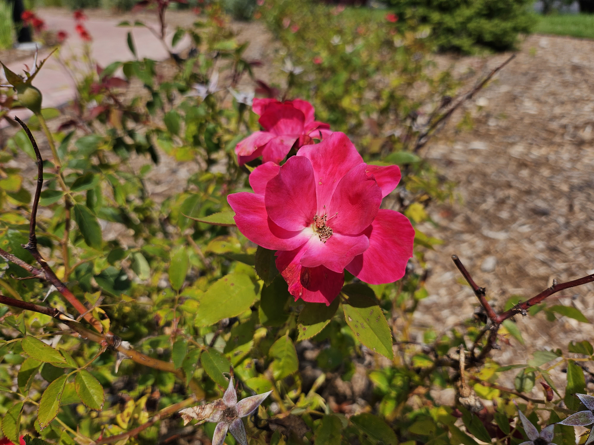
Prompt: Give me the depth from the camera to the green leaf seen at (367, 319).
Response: Around 18.0 cm.

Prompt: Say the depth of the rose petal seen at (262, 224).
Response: Around 16.9 cm.

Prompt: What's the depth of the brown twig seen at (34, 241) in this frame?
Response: Around 16.7 cm.

